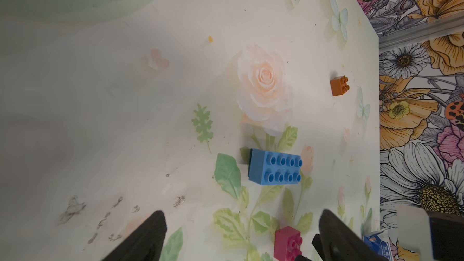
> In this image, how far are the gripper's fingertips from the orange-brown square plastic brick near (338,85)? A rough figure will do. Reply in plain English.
About 14 in.
